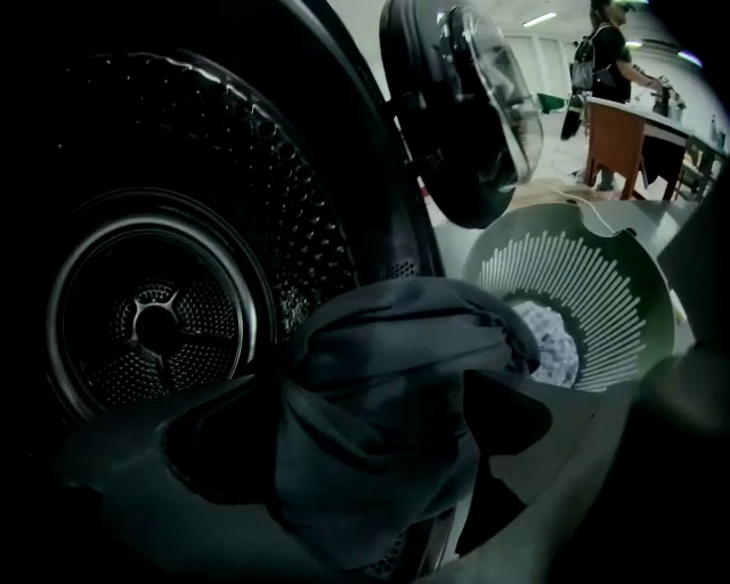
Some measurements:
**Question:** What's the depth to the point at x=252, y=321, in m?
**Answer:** about 0.396 metres

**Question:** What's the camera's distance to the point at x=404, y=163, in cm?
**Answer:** about 15.3 centimetres

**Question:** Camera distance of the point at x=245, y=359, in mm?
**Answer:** about 371 millimetres

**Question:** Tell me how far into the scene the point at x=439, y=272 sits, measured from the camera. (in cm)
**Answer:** about 22.3 centimetres

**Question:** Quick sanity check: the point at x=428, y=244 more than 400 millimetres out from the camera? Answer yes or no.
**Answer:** no

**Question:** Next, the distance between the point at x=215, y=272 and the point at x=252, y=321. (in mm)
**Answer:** about 159 millimetres

